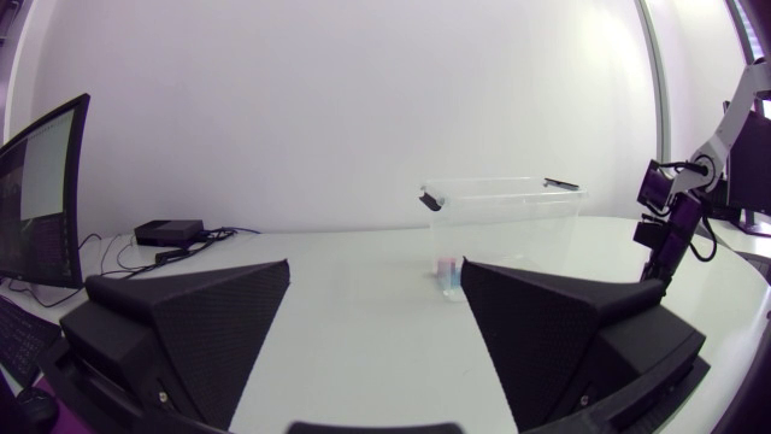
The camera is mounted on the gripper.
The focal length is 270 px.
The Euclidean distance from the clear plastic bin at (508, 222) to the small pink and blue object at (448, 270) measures 12.1 cm.
